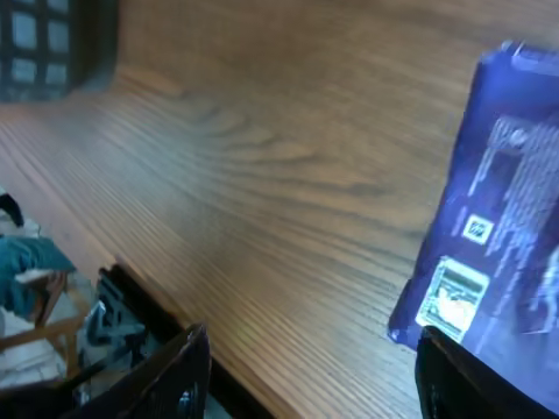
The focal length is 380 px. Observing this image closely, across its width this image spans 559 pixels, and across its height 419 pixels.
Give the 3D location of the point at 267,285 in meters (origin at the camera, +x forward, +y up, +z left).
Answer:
(0.279, -0.056, 0.008)

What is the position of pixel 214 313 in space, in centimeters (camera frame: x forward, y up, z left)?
(32.3, -8.8, 5.3)

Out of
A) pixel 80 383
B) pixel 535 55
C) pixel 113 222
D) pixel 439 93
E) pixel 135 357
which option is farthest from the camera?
pixel 113 222

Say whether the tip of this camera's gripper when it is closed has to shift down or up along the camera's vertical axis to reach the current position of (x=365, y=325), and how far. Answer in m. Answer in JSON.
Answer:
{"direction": "down", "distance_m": 0.038}

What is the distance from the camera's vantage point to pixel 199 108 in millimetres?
297

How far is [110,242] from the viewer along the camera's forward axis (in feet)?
1.378

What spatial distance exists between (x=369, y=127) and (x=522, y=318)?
4.90 inches

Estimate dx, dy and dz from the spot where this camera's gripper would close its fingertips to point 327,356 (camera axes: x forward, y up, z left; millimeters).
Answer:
(158, -65, -25)

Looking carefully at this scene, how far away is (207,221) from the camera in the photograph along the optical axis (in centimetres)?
31.1

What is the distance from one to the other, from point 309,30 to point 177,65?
12.8 centimetres

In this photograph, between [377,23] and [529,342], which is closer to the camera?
[529,342]

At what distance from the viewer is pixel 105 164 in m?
0.400

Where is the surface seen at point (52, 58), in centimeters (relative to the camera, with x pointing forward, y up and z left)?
(31.4, 12.0, 17.9)

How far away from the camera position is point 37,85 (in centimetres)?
31.9

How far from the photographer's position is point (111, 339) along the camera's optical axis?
0.373 m

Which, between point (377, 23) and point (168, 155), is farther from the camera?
point (168, 155)

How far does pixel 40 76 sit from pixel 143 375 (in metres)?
0.326

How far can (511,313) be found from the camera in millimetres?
127

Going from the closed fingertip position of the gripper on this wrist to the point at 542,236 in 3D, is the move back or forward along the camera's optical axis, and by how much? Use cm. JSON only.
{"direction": "forward", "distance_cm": 2.4}

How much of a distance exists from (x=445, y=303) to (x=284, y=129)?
0.151 metres

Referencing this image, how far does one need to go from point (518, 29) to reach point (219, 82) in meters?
0.193

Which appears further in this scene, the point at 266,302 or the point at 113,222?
the point at 113,222

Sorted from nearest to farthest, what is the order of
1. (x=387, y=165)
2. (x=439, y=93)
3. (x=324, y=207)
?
(x=439, y=93)
(x=387, y=165)
(x=324, y=207)

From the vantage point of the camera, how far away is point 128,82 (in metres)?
0.352

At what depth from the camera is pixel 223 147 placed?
28.8 centimetres

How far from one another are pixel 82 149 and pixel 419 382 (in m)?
0.432

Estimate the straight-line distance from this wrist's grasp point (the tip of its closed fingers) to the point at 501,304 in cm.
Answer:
8.0
